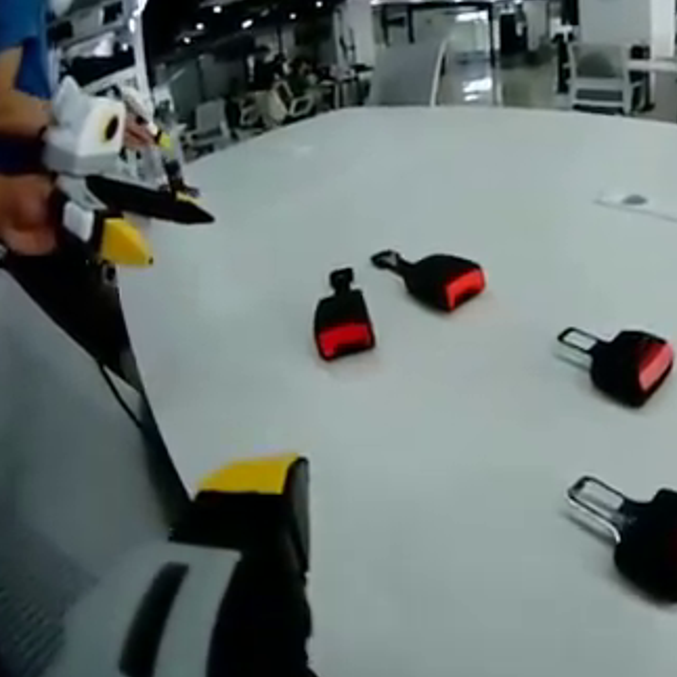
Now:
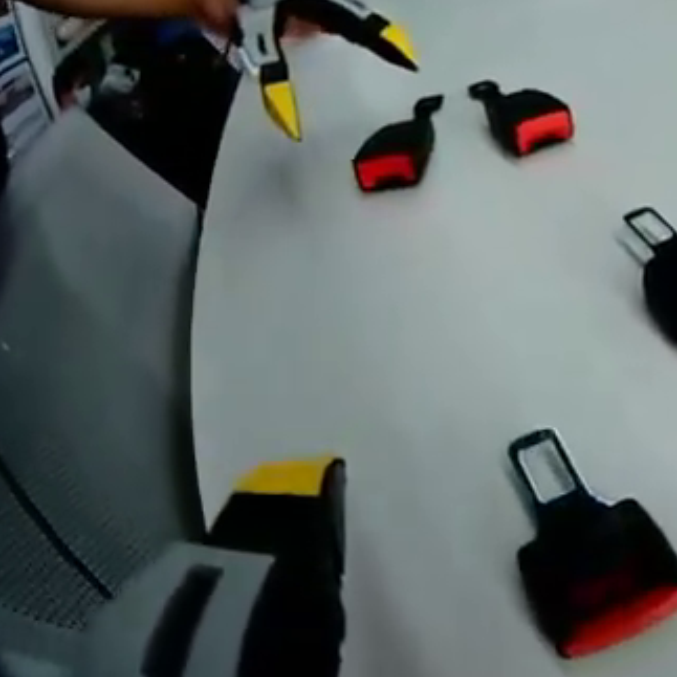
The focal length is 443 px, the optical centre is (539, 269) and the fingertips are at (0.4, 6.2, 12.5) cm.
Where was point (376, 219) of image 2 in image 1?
[348, 381]
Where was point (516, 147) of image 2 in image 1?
[446, 304]
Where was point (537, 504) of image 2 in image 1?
[607, 518]
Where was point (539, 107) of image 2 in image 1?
[455, 269]
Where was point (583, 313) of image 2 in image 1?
[558, 407]
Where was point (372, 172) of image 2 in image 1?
[332, 341]
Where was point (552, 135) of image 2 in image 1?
[471, 289]
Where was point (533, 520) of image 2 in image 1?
[609, 532]
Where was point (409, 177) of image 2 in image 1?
[368, 340]
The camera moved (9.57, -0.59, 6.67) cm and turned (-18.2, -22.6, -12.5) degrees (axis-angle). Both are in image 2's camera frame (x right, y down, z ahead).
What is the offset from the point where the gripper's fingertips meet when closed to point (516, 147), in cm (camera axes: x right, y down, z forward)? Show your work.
In image 1: (446, 304)
Lens distortion: small
With the camera's turn undone = (446, 304) rotated by (18.2, 22.6, 12.5) degrees = (634, 158)
Shift in x = 634 − 516 = 118 px
Pixels from centre = 634 − 539 = 95 px
Depth = (focal length × move right − pixels from centre × move ahead) / shift = (443 × 9.57 − 95 × 6.67) / 118 = (4239.51 − 633.65) / 118 = 3605.86 / 118 = 30.6 cm
Right of the camera ≈ -1.6 cm
Down from the camera ≈ -8.6 cm
From the fingertips = (right, down, depth) − fingertips = (-1.6, -8.6, 30.6) − (0.4, 6.2, 12.5) = (-2.0, -14.8, 18.1) cm
Between the fingers? no
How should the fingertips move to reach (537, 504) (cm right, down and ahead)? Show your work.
In image 1: (607, 518)
Lens distortion: large, but it has little effect on this depth
With the camera's turn undone = (607, 518) rotated by (18.2, 22.6, 12.5) degrees = (742, 401)
Shift in x = 742 − 537 = 205 px
Pixels from centre = 742 − 539 = 203 px
Depth = (focal length × move right − pixels from centre × move ahead) / shift = (443 × 9.57 − 203 × 6.67) / 205 = (4239.51 − 1354.01) / 205 = 2885.5 / 205 = 14.1 cm
Right of the camera ≈ -0.1 cm
Down from the camera ≈ 8.3 cm
From the fingertips = (right, down, depth) − fingertips = (-0.1, 8.3, 14.1) − (0.4, 6.2, 12.5) = (-0.5, 2.1, 1.6) cm
Between the fingers? no
